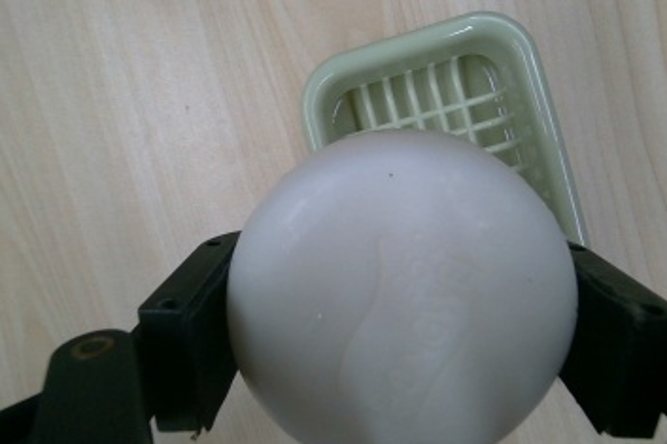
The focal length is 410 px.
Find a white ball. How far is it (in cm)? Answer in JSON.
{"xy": [401, 284], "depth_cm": 6.6}
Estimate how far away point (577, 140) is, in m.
0.172
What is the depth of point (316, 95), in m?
0.142
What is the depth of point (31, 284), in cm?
18.8
